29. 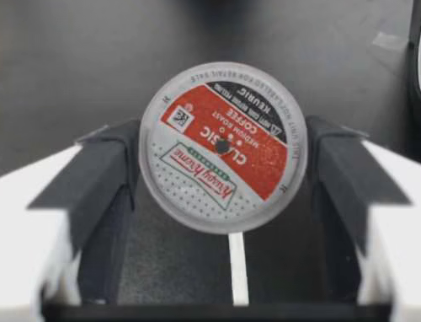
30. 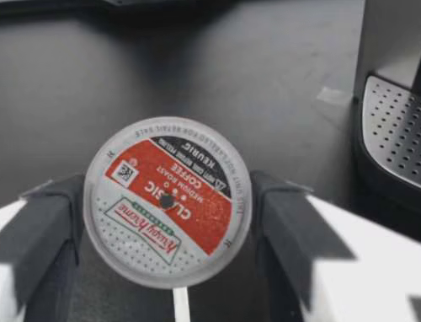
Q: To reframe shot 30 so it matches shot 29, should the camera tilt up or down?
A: down
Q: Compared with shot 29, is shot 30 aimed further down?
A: no
